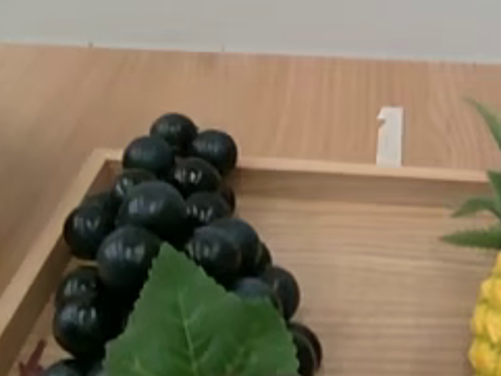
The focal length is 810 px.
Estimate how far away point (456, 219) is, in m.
0.344
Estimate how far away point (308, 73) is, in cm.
47.0
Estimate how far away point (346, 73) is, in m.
0.470
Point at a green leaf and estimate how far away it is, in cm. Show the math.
Location: (194, 347)
Edge pixels: (105, 369), (263, 295)
Apparent span = √((263 − 105)² + (369 − 295)²) = 174 px
Real span ≈ 4.7 cm
Distance from the camera = focal length × real span / apparent span = 810 × 4.7 / 174 = 21.9 cm
